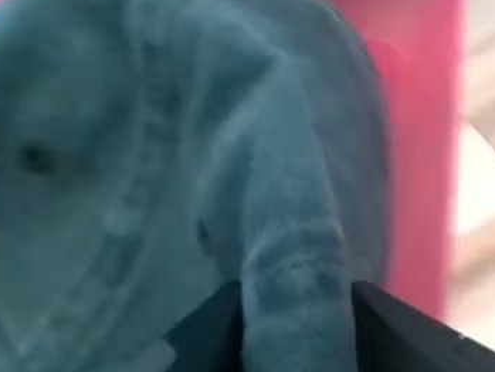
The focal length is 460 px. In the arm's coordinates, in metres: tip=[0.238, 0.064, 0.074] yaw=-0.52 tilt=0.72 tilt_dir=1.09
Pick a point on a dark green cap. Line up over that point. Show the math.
Dark green cap: pixel (294, 320)
Where the gripper would land: (300, 304)
Offset right in the image ≈ -0.002 m
Offset up in the image ≈ -0.008 m
Image right, in the arm's axes = (cos(yaw), sin(yaw)) = (cos(-0.52), sin(-0.52)) = (0.868, -0.497)
Image up, in the arm's axes = (-sin(yaw), cos(yaw)) = (0.497, 0.868)
Move = offset right * image right + offset up * image up = -0.002 * (0.868, -0.497) + (-0.008) * (0.497, 0.868) = (-0.006, -0.006) m
New position = tip + move = (0.238, 0.064) + (-0.006, -0.006) = (0.232, 0.058) m
Distance to move = sqrt((-0.006)^2 + (-0.006)^2) = 0.008 m
Already lined up (within 0.02 m)? 0.008 < 0.02, so yes
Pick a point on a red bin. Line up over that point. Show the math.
Red bin: pixel (424, 93)
Where the gripper would land: (300, 304)
Offset right in the image ≈ 0.069 m
Offset up in the image ≈ 0.118 m
Image right, in the arm's axes = (cos(yaw), sin(yaw)) = (cos(-0.52), sin(-0.52)) = (0.868, -0.497)
Image up, in the arm's axes = (-sin(yaw), cos(yaw)) = (0.497, 0.868)
Move = offset right * image right + offset up * image up = 0.069 * (0.868, -0.497) + 0.118 * (0.497, 0.868) = (0.119, 0.068) m
New position = tip + move = (0.238, 0.064) + (0.119, 0.068) = (0.357, 0.132) m
Distance to move = sqrt(0.119^2 + 0.068^2) = 0.137 m
Already lined up (within 0.02 m)? 0.137 >= 0.02, so no
